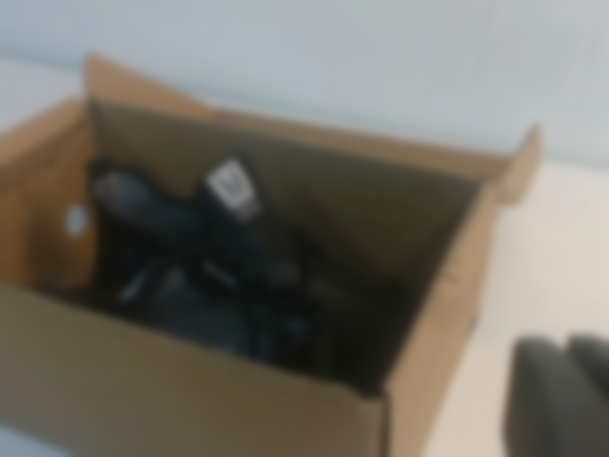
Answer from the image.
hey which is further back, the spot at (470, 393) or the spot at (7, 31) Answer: spot at (7, 31)
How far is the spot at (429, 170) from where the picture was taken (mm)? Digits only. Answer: 446
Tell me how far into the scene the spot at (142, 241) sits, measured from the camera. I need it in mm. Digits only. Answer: 468
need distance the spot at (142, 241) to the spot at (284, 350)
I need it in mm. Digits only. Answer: 128
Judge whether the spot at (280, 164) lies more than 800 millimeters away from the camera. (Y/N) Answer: N.
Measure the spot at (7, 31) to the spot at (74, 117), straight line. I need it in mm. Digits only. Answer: 572
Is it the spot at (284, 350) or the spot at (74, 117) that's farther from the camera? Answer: spot at (74, 117)
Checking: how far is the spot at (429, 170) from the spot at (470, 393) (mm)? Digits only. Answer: 145
